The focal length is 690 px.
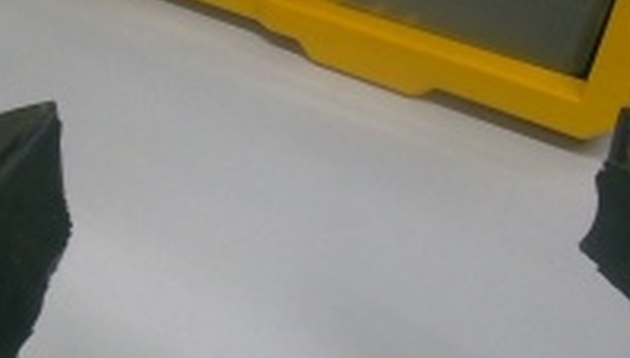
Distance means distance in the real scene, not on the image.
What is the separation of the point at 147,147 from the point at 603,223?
0.183m

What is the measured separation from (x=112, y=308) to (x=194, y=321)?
24 millimetres

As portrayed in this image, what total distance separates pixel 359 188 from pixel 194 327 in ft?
0.262

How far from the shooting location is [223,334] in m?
0.192

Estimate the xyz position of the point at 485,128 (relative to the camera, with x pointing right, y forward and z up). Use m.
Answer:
(0.067, 0.277, 0.020)

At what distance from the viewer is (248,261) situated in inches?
8.38

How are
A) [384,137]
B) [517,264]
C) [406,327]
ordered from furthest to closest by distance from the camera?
[384,137] → [517,264] → [406,327]

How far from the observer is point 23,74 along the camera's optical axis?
28.0 cm

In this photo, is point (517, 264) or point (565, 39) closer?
point (517, 264)

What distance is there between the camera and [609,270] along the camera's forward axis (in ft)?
0.328

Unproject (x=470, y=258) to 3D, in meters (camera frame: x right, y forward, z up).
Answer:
(0.048, 0.223, -0.024)

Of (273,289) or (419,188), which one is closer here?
(273,289)

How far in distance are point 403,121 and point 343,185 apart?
48 mm

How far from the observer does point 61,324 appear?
18.9 centimetres

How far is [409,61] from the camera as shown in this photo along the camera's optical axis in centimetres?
27.9

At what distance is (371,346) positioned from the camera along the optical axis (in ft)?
0.638

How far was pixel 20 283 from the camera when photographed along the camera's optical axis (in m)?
0.080

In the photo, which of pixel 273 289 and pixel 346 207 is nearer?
pixel 273 289

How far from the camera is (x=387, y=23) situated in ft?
0.939

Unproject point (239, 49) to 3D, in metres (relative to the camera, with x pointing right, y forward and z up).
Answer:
(-0.035, 0.309, 0.059)

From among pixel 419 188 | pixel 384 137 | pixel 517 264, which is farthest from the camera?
pixel 384 137

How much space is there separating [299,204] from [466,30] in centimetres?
10.2

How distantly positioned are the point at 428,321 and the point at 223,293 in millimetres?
59
